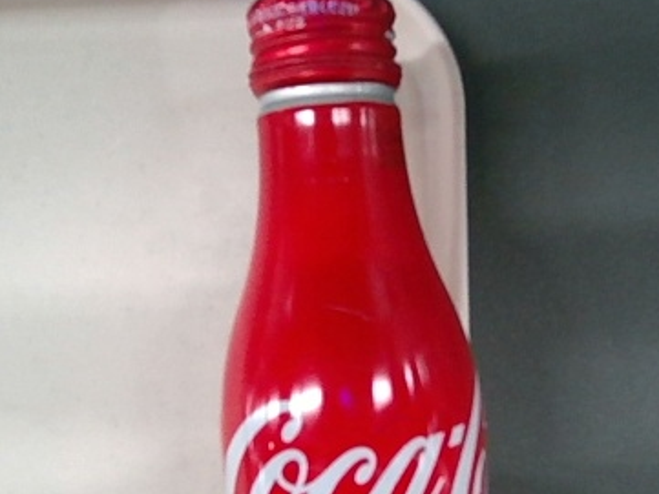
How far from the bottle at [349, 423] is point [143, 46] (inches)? 5.0 in
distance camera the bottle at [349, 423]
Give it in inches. 4.3 in
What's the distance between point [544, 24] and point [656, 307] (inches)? 3.2 in
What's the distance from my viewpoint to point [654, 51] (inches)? 7.0 in
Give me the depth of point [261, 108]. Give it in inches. 5.0 in
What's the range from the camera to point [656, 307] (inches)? 7.1 in
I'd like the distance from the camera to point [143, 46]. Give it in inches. 7.6 in
